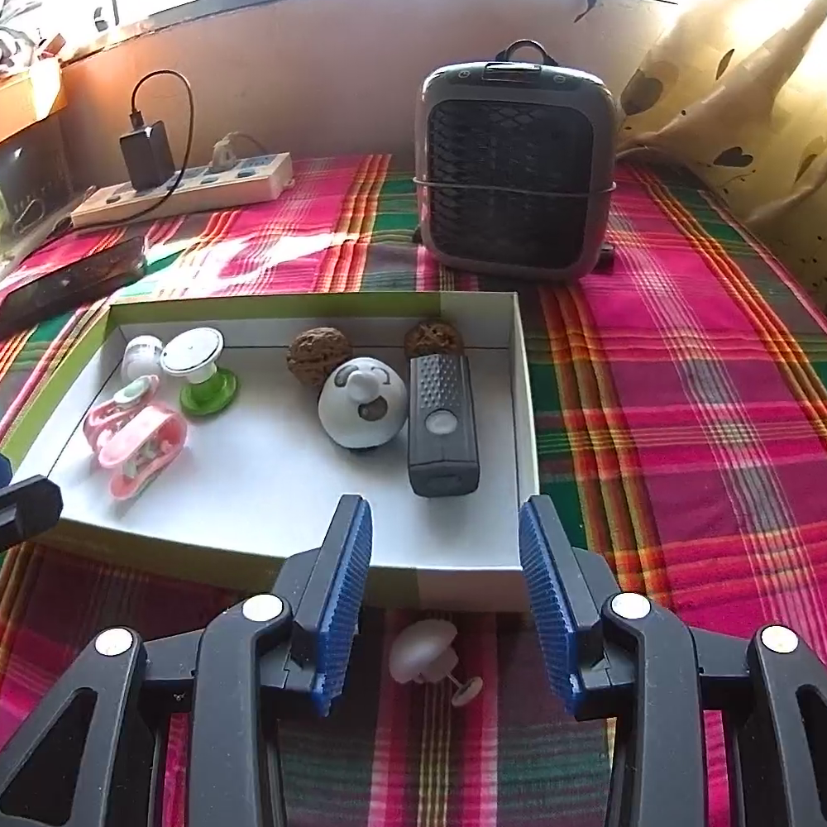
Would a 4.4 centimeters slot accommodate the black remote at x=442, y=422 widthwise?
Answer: Yep.
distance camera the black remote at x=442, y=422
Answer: About 7.9 inches.
